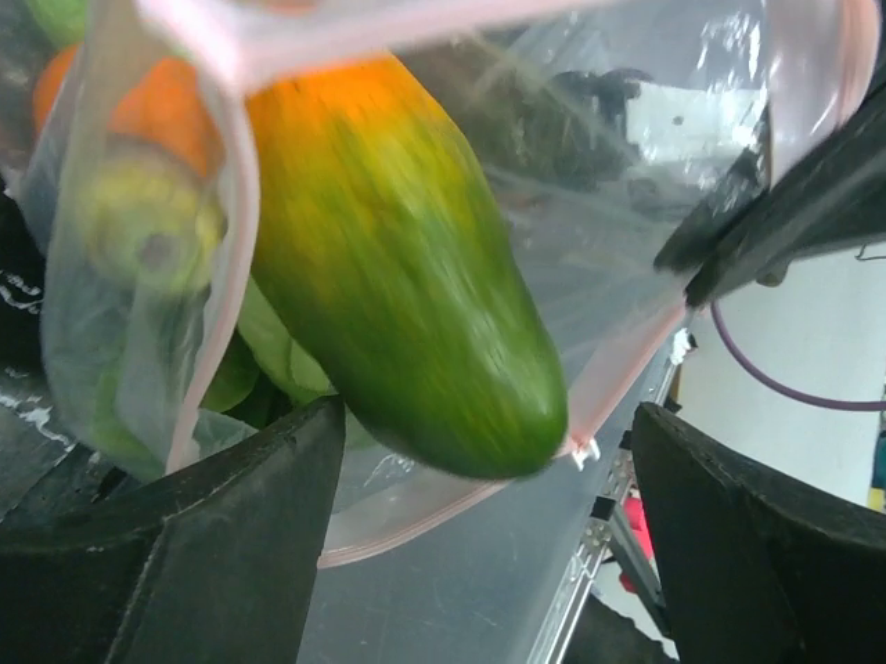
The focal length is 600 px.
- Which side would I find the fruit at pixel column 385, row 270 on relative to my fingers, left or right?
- Left, I think.
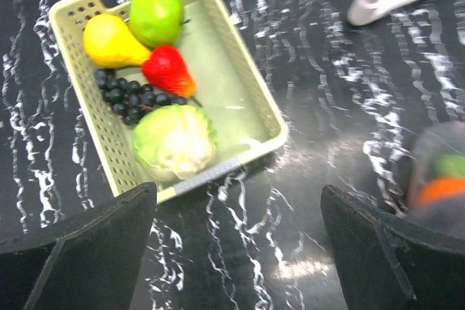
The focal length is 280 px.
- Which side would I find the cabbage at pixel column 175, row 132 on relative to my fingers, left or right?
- Left, I think.
